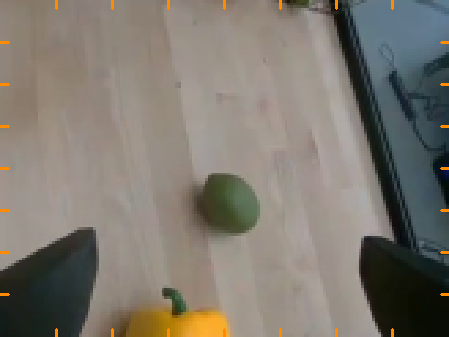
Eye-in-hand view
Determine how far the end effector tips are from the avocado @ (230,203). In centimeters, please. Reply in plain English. approx 26 centimetres
